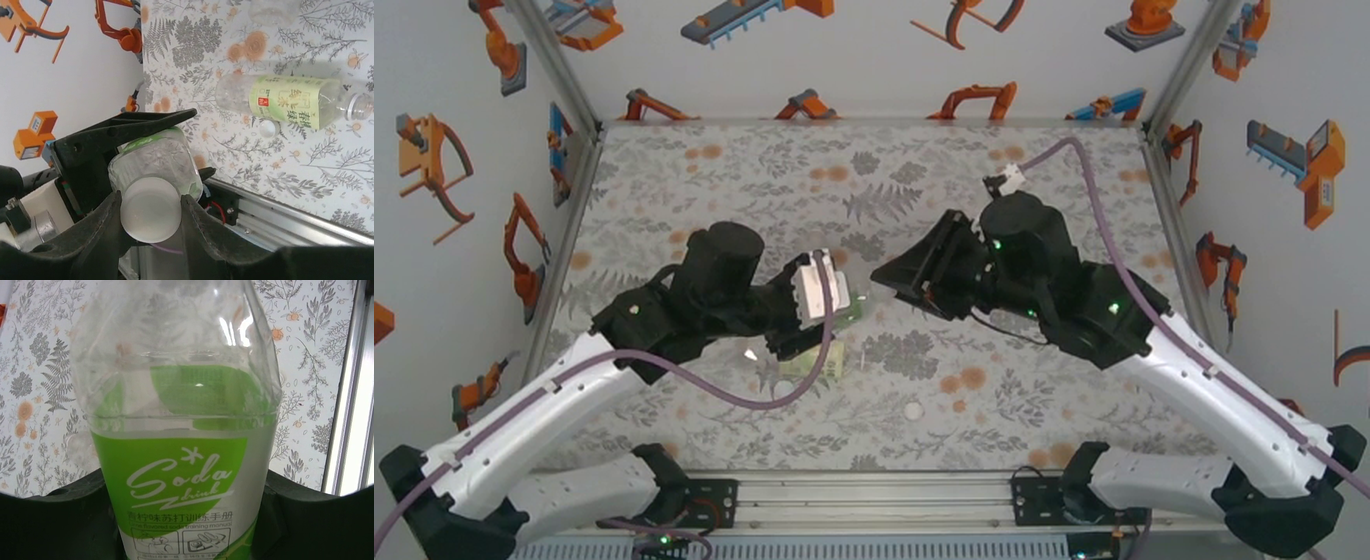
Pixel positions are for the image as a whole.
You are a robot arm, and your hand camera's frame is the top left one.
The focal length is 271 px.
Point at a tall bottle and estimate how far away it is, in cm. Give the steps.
Pixel: (291, 99)
Endpoints: (293, 123), (295, 76)
Apparent span = sqrt((295 - 293)**2 + (123 - 76)**2) = 47 px
True span ~ 6.1 cm
Distance from the camera = focal length * true span / apparent span = 271 * 6.1 / 47 = 35.2 cm
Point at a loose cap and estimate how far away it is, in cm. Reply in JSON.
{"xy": [269, 127], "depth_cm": 43.3}
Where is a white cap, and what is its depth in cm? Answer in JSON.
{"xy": [150, 216], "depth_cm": 13.4}
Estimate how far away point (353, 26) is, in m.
0.33
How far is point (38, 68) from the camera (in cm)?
66.7
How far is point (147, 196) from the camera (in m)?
0.13
